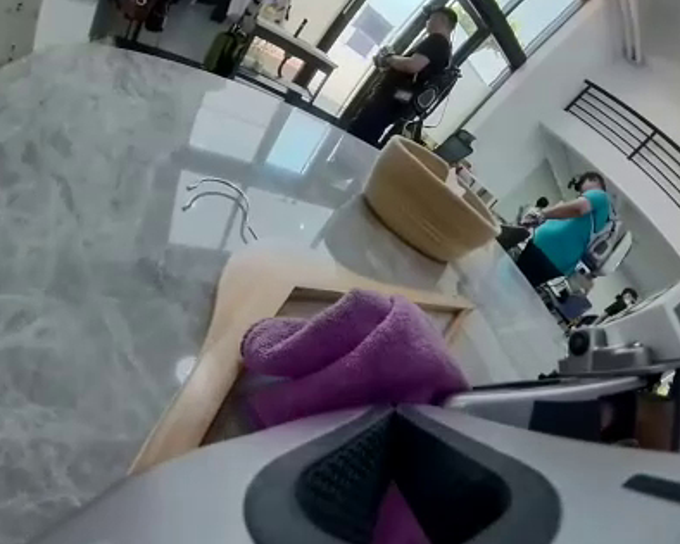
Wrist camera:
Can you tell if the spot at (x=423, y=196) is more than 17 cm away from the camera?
Yep.

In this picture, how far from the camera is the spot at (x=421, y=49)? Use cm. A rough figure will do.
Approx. 129 cm.

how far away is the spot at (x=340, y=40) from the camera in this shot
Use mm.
Approx. 2401 mm.

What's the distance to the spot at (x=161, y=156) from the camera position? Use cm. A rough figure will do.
Approx. 19 cm.

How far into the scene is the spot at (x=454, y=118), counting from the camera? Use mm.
Approx. 3492 mm.

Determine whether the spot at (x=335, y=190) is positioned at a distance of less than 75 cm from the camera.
Yep.

